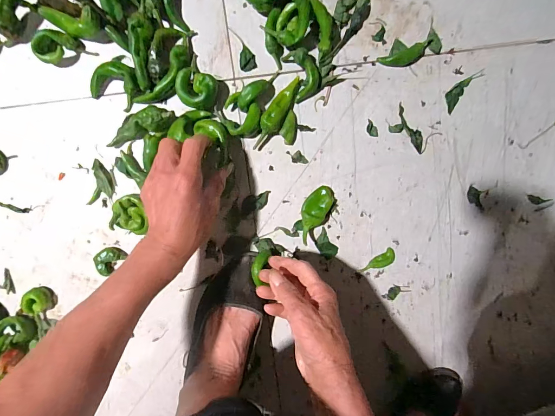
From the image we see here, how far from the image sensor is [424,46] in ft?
1.413

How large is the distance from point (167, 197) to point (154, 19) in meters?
0.233

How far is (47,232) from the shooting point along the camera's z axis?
0.442 m

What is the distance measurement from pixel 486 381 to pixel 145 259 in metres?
0.551

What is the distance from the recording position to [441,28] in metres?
0.434

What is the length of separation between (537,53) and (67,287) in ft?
2.421

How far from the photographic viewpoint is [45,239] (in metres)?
0.444

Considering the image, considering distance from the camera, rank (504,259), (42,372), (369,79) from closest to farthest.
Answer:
(42,372) < (369,79) < (504,259)

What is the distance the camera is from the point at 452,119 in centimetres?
45.1

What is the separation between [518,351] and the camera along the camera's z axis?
20.16 inches

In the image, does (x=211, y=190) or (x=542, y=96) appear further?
(x=542, y=96)

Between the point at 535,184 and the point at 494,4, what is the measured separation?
0.263m

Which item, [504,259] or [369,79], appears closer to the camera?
[369,79]

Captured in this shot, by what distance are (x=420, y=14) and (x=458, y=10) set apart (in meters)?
0.053

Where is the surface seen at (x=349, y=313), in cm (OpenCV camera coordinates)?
(10.8, 15.8, 48.2)

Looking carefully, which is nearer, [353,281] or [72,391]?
[72,391]

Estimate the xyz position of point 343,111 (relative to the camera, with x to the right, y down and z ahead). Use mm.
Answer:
(91, -132, 440)

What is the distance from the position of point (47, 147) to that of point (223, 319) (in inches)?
12.81

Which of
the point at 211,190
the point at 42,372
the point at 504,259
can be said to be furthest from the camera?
the point at 504,259

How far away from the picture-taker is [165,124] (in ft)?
1.342

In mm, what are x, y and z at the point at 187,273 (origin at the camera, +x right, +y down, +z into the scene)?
(-128, 93, 460)

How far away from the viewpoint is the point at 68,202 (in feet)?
1.429

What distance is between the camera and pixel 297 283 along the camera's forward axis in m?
0.380
